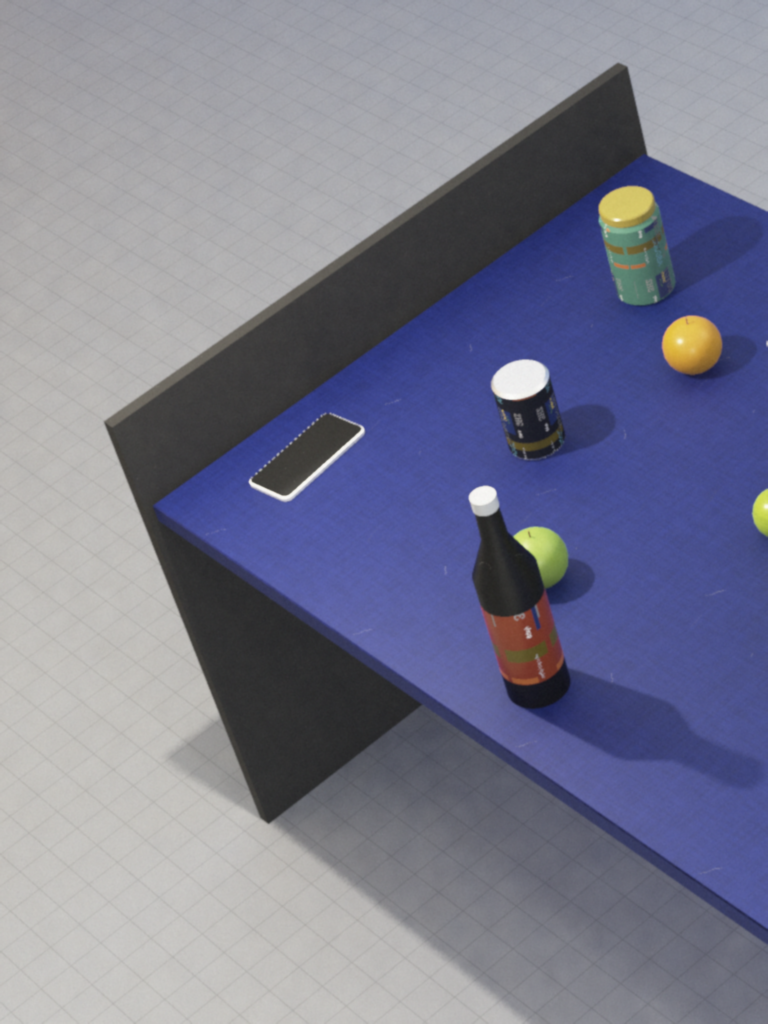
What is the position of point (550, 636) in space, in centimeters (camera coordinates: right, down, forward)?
(19.0, 14.2, 349.7)

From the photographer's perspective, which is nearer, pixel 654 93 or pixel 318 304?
pixel 318 304

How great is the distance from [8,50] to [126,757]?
2118 millimetres

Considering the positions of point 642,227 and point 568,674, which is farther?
point 642,227

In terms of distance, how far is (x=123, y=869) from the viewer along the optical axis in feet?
14.431

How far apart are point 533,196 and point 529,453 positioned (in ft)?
1.663

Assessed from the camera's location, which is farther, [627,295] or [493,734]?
[627,295]

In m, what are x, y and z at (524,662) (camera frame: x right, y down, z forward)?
(0.160, 0.172, 3.499)

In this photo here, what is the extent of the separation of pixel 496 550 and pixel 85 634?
1517mm

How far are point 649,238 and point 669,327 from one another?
0.467 ft

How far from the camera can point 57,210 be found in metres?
5.719

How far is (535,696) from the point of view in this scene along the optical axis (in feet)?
11.596

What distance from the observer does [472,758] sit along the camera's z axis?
4394 millimetres

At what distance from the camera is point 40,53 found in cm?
616.0

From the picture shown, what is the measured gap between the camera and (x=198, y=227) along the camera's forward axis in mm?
5564

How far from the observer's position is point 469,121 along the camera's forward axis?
5.607 metres

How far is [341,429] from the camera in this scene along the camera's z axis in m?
4.006
